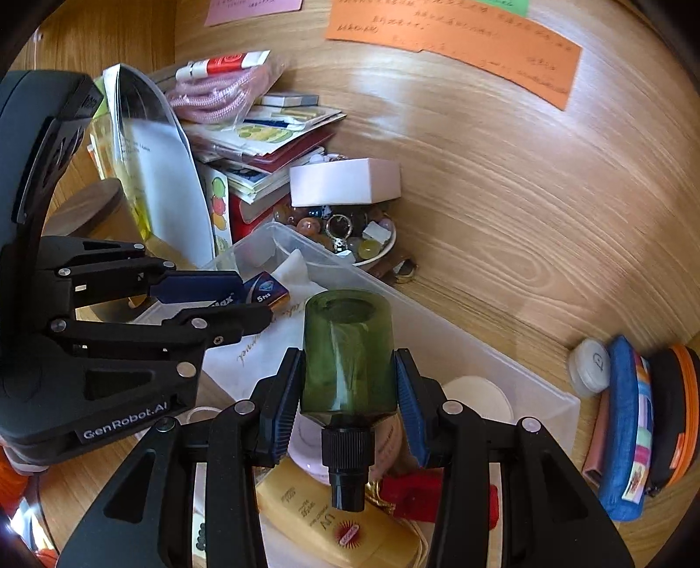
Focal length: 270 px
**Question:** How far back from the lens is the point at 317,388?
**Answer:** Close to 10.0 cm.

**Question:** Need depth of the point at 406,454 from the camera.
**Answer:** The depth is 12.0 cm.

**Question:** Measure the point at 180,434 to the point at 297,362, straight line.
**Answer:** It comes to 5.5 cm.

